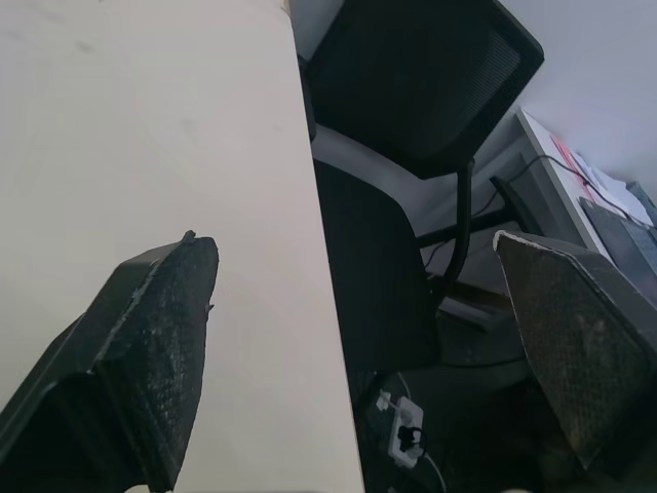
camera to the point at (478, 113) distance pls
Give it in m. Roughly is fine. 0.86 m.
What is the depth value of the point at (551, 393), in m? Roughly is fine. 0.08 m.
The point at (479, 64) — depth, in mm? 815 mm.
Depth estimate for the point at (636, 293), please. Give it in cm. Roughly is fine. 6 cm.
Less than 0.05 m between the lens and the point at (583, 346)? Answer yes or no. No.
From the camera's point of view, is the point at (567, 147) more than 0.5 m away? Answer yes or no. Yes.
